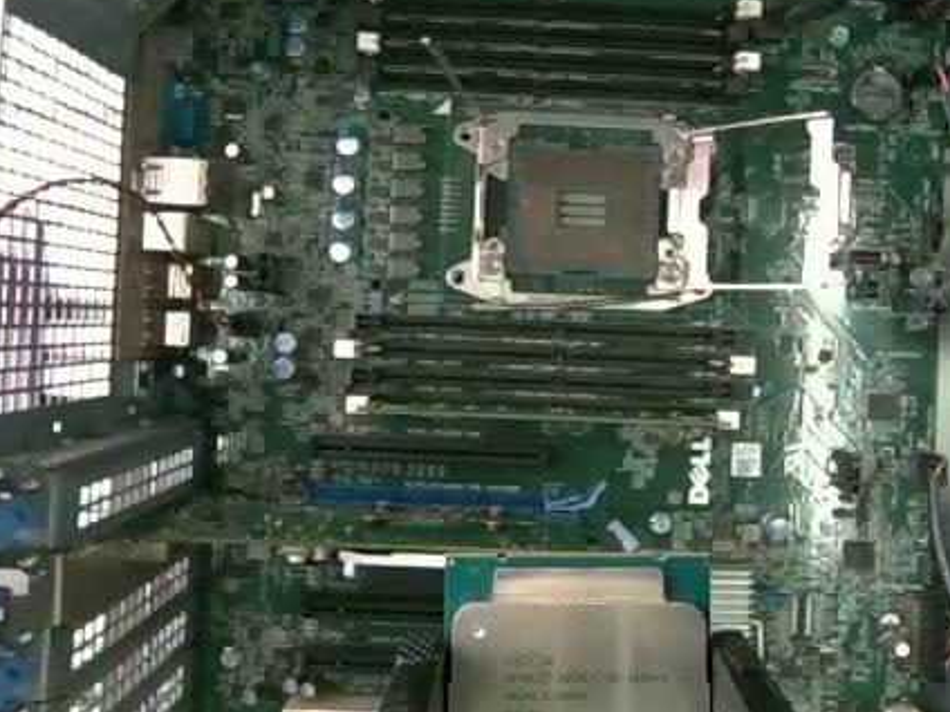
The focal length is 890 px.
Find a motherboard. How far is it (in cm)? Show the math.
Pixel: (563, 260)
Edge pixels: (189, 364), (933, 364)
Size in pixels = 933 - 189 = 744 px
Actual size ≈ 29.1 cm
Depth = focal length * actual size / size in pixels = 890 * 29.1 / 744 = 34.8 cm
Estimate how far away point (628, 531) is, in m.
0.34
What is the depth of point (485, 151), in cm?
34.4
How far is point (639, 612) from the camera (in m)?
0.14
